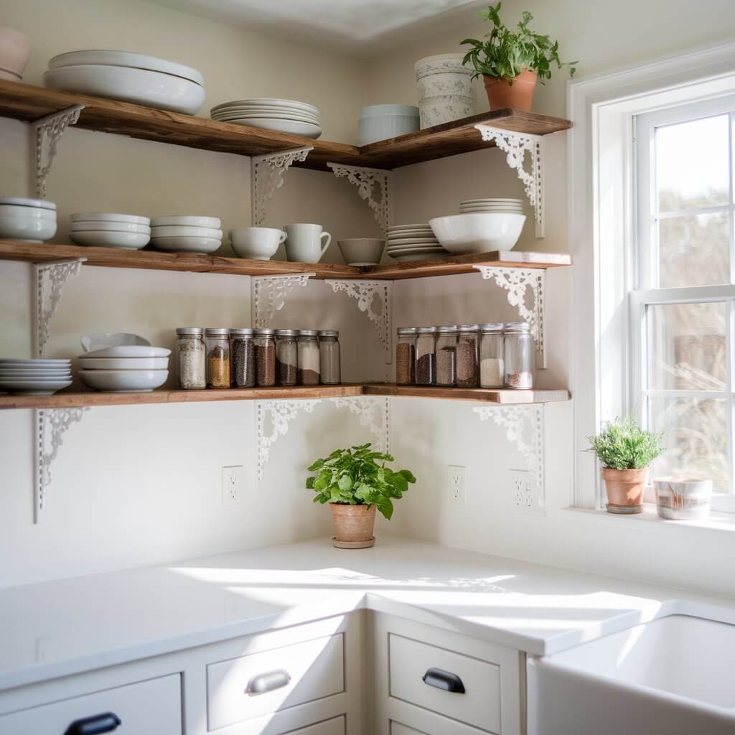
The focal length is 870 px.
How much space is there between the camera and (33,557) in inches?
87.0

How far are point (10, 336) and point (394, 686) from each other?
1.28 metres

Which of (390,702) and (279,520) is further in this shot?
(279,520)

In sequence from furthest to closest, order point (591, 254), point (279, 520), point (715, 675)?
point (279, 520), point (591, 254), point (715, 675)

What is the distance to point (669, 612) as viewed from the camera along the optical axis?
1987 millimetres

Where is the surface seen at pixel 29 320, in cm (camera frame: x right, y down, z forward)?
(-86, -12, 220)

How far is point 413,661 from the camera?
2025mm

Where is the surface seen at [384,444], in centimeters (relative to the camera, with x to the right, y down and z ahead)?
(6, 26, 293)

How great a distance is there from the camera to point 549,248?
241 cm

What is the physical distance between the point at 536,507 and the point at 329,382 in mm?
706

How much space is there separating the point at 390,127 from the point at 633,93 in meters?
0.72

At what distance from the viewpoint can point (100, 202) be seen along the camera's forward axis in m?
2.35

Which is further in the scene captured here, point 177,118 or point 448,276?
point 448,276

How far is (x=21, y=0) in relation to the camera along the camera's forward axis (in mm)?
2201

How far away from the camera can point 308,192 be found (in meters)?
2.81

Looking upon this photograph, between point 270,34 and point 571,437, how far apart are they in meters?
1.54

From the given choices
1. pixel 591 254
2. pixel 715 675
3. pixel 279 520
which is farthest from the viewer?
pixel 279 520

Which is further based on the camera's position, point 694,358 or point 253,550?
point 253,550

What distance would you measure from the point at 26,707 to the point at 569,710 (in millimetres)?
1038

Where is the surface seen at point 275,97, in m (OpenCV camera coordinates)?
(-0.29, -0.85, 2.73)

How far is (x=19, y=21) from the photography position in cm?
220

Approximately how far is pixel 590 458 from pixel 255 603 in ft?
3.14

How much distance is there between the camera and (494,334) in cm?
234
